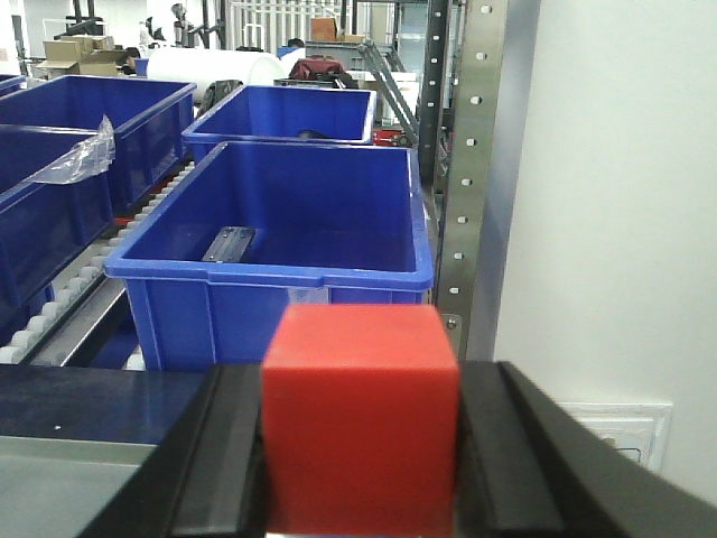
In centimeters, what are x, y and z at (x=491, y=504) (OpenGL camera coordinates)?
(1.7, -3.2, -7.1)

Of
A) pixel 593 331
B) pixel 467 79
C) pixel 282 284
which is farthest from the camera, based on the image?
pixel 593 331

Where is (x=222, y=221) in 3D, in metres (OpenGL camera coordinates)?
(-0.232, 0.049, -0.952)

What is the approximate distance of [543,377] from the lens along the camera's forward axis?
2.780 ft

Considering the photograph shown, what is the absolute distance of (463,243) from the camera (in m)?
0.709

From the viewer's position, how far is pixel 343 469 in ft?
0.297

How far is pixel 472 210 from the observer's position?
696 millimetres

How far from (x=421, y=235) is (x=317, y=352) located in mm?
573

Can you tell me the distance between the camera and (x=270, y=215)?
1.033m

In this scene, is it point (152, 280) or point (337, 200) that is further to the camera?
point (337, 200)

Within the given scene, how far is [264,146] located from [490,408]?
933mm

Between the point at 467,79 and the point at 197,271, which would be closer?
the point at 197,271

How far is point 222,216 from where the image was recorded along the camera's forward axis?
950mm

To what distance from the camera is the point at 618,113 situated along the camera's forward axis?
0.728 metres

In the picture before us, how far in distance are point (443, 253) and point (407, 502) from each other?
2.081 ft

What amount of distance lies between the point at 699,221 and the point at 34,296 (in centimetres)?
94.9

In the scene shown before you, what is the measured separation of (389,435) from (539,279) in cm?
76.3

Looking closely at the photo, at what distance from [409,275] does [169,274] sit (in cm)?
24.8

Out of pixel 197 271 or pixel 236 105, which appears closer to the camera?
pixel 197 271

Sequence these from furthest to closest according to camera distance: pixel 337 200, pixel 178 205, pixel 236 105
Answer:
pixel 236 105 > pixel 337 200 > pixel 178 205

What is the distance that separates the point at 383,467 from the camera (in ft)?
0.298

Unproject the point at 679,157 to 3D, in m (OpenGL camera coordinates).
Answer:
(0.426, 0.122, -0.743)

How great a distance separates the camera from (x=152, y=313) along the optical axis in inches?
24.00
